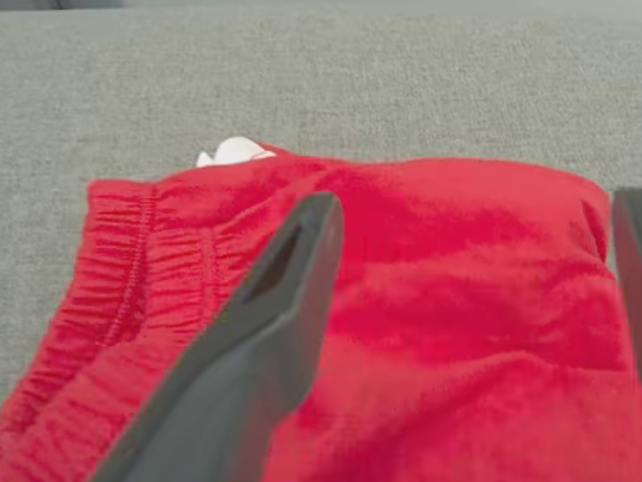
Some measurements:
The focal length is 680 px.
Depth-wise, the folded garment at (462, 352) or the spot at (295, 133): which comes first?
The folded garment at (462, 352), it seems.
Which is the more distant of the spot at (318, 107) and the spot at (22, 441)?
The spot at (318, 107) is deeper.
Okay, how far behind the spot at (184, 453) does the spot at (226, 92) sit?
Close to 162 mm.
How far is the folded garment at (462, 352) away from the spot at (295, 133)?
approx 98 mm
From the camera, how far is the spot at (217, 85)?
Maybe 235 mm.
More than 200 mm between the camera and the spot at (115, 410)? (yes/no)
No
